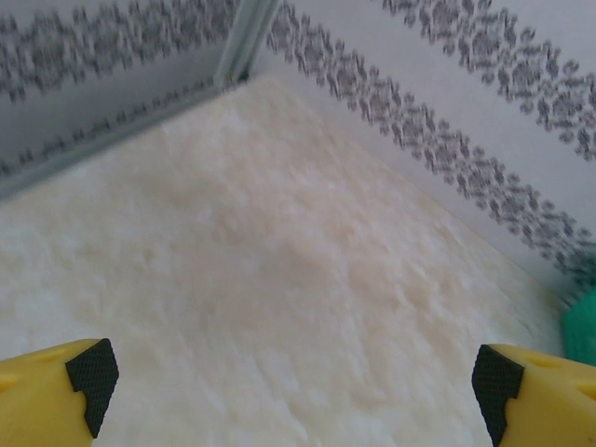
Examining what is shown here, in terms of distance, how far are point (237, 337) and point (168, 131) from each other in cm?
24.1

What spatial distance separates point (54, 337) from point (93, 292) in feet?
0.130

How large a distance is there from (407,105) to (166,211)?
0.357 m

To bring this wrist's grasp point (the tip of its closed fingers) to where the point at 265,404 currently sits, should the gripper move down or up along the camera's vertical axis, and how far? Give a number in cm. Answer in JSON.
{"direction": "down", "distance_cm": 10.2}

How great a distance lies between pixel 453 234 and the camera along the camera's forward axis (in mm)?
534

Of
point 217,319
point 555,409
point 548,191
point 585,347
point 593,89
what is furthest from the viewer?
point 548,191

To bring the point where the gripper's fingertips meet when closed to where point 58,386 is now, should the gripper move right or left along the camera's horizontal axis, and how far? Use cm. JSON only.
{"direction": "left", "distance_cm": 4.8}

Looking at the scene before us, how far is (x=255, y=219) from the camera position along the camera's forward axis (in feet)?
1.267

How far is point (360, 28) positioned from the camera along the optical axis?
0.479 m

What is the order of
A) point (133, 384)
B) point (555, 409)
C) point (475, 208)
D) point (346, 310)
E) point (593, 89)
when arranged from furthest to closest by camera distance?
point (475, 208) → point (593, 89) → point (346, 310) → point (133, 384) → point (555, 409)

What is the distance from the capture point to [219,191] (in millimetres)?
388

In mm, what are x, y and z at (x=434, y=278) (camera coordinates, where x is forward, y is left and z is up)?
(455, -178, -65)

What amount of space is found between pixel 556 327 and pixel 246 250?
45.7 centimetres

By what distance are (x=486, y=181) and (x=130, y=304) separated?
18.79 inches

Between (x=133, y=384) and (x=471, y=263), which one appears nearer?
(x=133, y=384)

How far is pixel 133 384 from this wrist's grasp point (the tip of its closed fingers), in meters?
0.205

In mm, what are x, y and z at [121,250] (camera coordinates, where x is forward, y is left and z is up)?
(303, 141, -19)

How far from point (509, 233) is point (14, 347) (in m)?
0.590

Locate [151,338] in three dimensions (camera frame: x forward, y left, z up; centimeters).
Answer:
(27.2, 10.5, -8.4)

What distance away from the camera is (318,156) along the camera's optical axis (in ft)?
1.644

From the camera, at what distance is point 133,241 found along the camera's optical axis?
1.023 ft

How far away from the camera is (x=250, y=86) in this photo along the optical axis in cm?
53.3

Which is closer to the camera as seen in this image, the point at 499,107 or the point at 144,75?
the point at 144,75

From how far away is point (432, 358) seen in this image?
1.240 feet

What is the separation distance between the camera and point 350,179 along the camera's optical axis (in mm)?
503

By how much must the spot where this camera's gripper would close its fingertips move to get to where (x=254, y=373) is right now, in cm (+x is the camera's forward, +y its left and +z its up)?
(19.7, 3.0, -8.3)

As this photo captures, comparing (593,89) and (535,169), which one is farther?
(535,169)
